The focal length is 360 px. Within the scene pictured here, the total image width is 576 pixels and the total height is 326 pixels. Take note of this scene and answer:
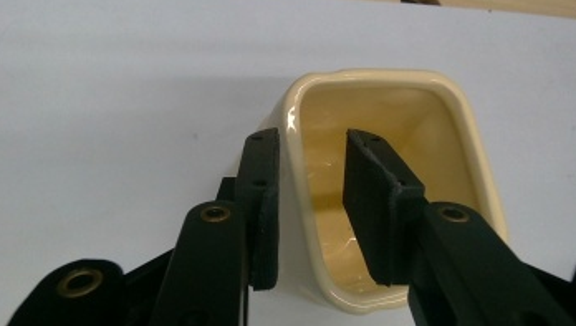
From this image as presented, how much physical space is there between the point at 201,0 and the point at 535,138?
11.63 inches

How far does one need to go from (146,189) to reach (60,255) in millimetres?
52

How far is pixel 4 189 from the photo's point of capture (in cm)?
18.0

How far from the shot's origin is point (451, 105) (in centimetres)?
14.6

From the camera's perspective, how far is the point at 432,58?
0.293 metres

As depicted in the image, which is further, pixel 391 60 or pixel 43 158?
pixel 391 60

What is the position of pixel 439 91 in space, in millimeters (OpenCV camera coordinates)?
(61, -29, 145)

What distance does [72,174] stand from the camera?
191mm

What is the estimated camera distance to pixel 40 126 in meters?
0.191

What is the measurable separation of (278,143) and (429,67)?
0.229 m

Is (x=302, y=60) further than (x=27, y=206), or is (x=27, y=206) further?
(x=302, y=60)

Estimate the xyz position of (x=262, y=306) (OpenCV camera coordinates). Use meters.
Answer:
(-0.014, 0.081, 0.204)

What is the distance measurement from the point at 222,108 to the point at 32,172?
0.353ft

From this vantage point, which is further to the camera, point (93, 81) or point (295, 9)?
point (295, 9)

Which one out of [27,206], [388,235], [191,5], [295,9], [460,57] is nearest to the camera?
[388,235]

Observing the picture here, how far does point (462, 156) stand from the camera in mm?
145

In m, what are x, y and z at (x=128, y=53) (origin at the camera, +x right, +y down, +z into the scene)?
(-0.096, -0.066, 0.215)

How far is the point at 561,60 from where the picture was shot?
0.350 metres

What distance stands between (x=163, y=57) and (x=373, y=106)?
0.450 ft

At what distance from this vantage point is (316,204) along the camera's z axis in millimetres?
227

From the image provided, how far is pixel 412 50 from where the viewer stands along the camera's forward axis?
288mm

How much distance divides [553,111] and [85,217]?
1.259 ft

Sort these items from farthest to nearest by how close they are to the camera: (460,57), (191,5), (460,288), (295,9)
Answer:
(460,57) > (295,9) > (191,5) > (460,288)
